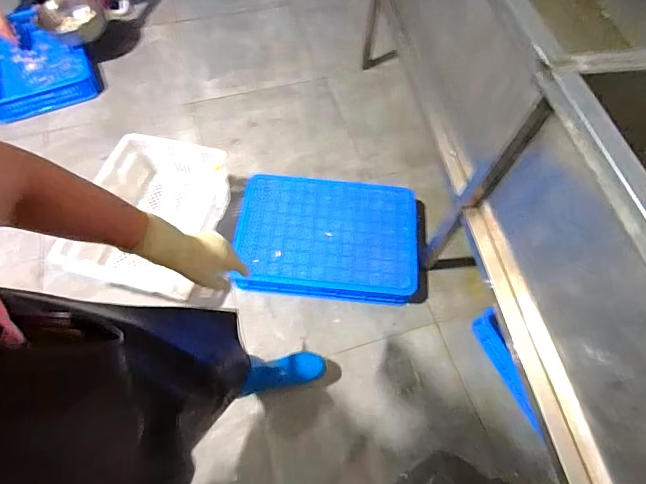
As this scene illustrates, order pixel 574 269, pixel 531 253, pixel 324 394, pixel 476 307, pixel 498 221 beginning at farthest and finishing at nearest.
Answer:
pixel 476 307 > pixel 324 394 > pixel 498 221 > pixel 531 253 > pixel 574 269

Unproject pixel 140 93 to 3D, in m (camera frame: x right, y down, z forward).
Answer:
(-0.772, -0.631, 1.623)

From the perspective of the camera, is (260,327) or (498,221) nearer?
(498,221)

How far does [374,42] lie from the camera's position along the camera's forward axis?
1650 millimetres

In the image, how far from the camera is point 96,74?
1.68m

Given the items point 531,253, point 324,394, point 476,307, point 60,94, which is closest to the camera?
point 531,253

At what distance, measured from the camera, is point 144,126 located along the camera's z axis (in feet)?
5.08

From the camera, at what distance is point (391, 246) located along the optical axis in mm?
1236

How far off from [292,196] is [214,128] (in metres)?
0.52

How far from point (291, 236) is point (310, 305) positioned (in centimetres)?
22.7

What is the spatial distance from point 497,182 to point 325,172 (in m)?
0.73

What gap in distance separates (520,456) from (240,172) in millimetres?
1269

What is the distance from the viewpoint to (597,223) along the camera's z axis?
636 millimetres

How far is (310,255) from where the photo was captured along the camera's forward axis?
3.942 ft

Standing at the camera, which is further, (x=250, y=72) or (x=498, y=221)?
(x=250, y=72)

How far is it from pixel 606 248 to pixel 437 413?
704 millimetres

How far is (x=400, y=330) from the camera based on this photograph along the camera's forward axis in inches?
46.87

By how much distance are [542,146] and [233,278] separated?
2.901 feet

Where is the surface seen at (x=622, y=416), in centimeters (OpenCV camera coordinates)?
(46.9, 27.3, 60.1)

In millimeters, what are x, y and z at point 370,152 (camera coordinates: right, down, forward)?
(189, -355, 1512)

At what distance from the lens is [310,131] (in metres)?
1.53

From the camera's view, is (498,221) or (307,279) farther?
(307,279)

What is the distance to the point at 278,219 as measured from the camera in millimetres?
1251
